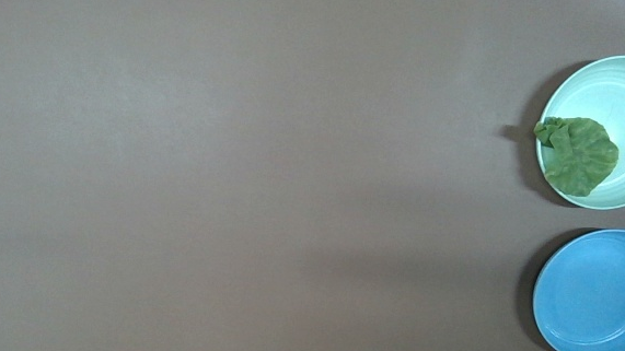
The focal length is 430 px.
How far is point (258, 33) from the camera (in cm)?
55.2
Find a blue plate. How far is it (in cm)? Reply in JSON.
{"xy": [579, 287], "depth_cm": 60.8}
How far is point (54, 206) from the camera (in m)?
0.589
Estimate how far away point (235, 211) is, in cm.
59.3
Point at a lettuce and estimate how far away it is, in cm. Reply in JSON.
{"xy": [585, 154], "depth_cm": 56.7}
